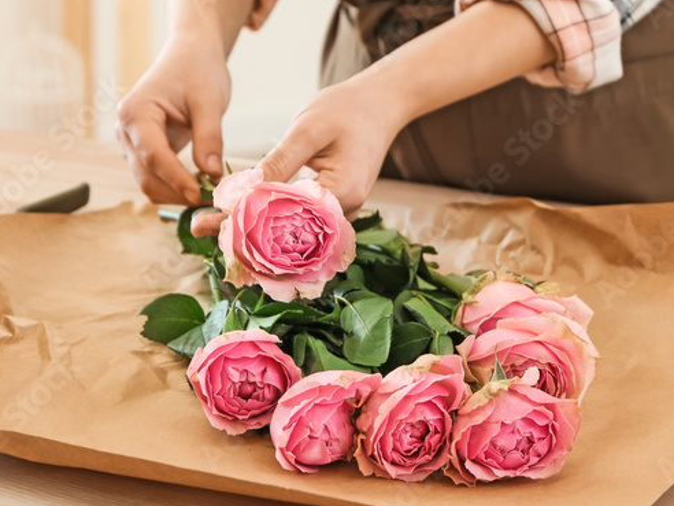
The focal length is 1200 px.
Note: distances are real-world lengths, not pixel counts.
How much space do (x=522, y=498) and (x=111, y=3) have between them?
2.84 m

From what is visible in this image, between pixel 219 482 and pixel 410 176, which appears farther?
pixel 410 176

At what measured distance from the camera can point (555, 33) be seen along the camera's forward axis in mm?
963

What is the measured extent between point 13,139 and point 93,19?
2066mm

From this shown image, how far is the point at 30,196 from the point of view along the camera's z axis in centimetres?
109

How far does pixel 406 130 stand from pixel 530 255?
0.31 meters

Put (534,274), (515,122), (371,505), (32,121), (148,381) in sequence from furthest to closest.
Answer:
1. (32,121)
2. (515,122)
3. (534,274)
4. (148,381)
5. (371,505)

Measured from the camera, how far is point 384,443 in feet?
2.07

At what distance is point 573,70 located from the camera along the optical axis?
0.99 meters

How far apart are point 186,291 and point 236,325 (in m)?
0.18

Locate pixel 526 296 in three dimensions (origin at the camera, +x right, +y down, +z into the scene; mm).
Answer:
(110, 25, 692)

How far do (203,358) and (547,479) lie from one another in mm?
201

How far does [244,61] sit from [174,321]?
2.75 metres

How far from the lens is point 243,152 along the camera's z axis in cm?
343

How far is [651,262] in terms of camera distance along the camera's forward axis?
91 centimetres

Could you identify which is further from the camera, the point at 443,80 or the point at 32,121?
the point at 32,121

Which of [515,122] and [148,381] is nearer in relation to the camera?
[148,381]

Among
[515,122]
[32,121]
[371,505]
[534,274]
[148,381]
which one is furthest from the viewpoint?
[32,121]

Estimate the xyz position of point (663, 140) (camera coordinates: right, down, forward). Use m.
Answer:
(0.32, -0.11, 1.17)

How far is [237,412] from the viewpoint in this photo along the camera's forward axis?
2.19ft

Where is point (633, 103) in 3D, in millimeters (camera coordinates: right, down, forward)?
(287, -144, 1152)

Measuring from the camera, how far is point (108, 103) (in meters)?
3.30

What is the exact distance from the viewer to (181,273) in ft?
3.04
